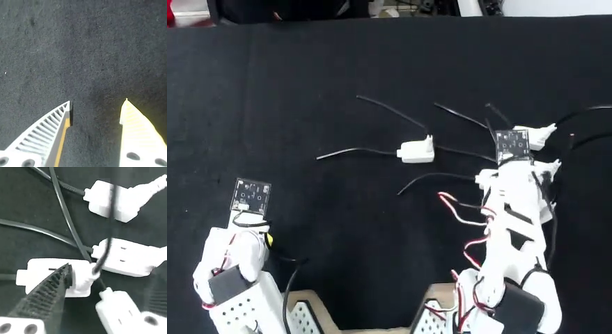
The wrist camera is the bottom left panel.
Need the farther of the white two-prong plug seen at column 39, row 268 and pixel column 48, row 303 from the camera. The white two-prong plug seen at column 39, row 268
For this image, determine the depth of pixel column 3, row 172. 0.141 m
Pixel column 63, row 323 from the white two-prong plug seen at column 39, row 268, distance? 0.049 m
